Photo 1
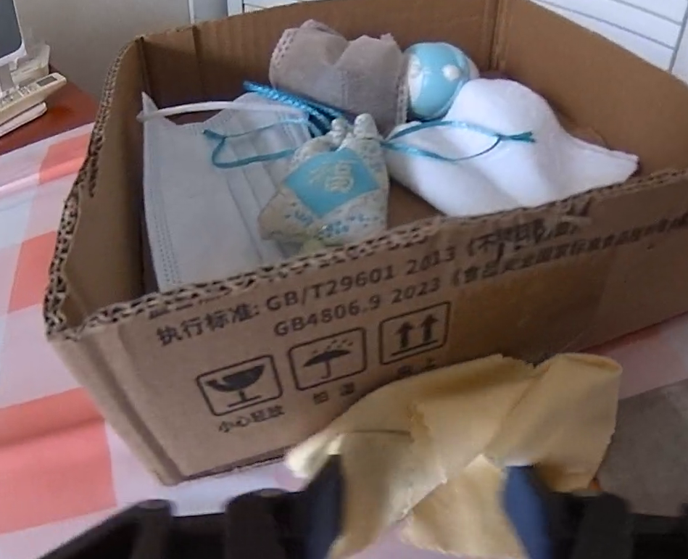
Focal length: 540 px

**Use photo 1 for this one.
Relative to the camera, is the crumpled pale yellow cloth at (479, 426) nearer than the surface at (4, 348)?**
Yes.

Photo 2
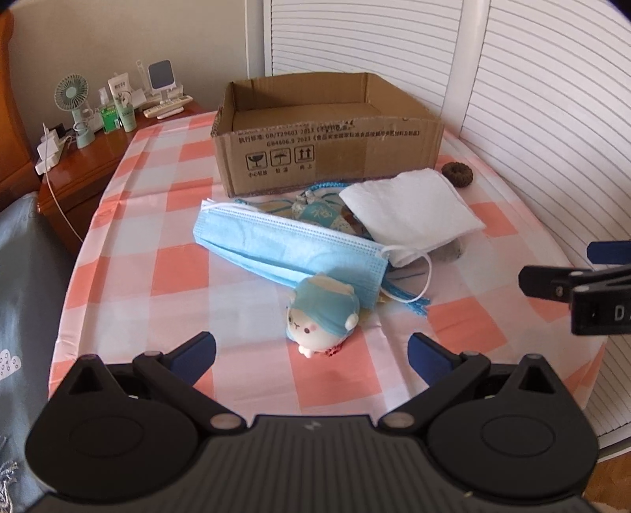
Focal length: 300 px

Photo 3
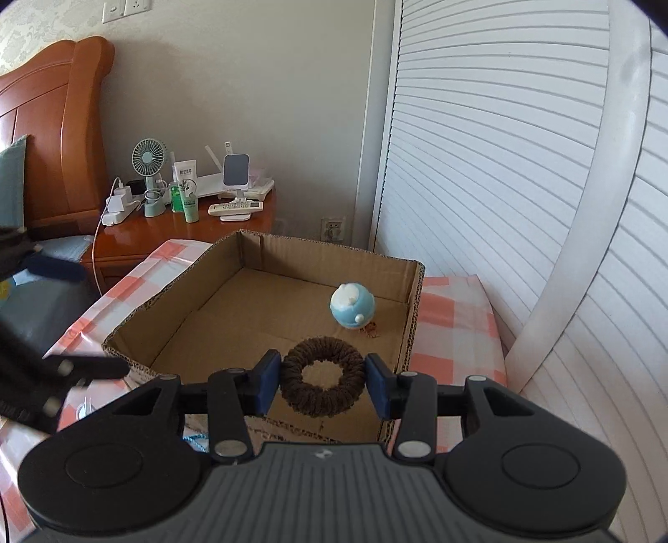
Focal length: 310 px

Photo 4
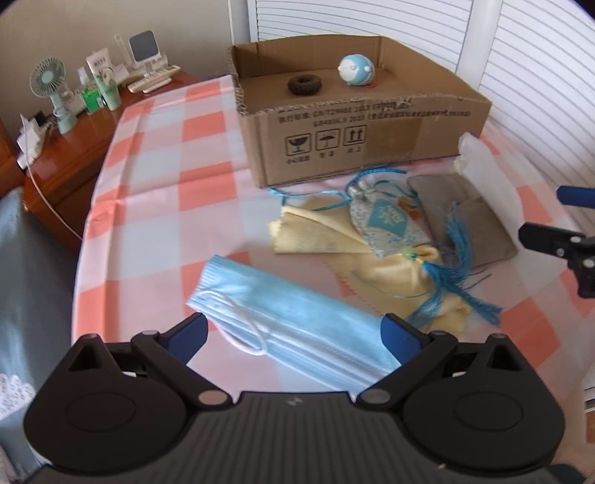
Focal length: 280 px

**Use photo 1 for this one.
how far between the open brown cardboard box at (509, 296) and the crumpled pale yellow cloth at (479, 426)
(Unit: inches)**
It's about 1.5 inches.

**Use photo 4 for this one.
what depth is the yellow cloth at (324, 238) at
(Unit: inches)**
The camera is 8.0 inches from the yellow cloth at (324, 238).

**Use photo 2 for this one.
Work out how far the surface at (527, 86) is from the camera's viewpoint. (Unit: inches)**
About 12.2 inches from the camera.

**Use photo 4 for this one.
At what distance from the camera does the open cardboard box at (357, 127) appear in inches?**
I'd say 8.1 inches.

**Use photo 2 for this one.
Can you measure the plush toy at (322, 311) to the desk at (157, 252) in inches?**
It's about 7.2 inches.

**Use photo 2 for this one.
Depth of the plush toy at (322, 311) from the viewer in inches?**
Its depth is about 6.9 inches.

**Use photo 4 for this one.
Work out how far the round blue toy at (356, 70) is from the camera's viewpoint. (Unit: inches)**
Around 11.9 inches.

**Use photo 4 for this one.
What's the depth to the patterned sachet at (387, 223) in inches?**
About 7.3 inches.

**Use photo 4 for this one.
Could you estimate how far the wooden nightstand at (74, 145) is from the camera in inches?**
It's roughly 16.5 inches from the lens.

